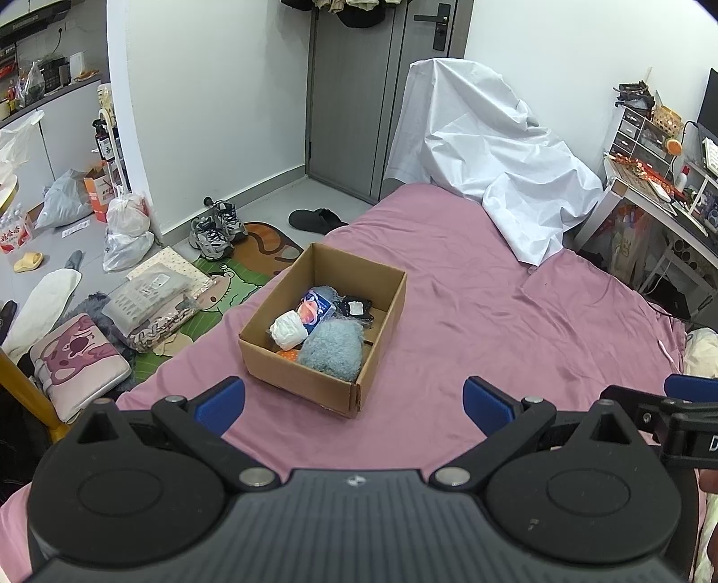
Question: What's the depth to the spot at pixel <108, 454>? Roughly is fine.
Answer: Approximately 5 centimeters.

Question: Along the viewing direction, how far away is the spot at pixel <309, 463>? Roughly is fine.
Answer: The camera is 36 centimeters from the spot at pixel <309, 463>.

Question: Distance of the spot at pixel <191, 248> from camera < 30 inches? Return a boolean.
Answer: False

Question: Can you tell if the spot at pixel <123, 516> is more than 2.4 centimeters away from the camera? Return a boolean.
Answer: True

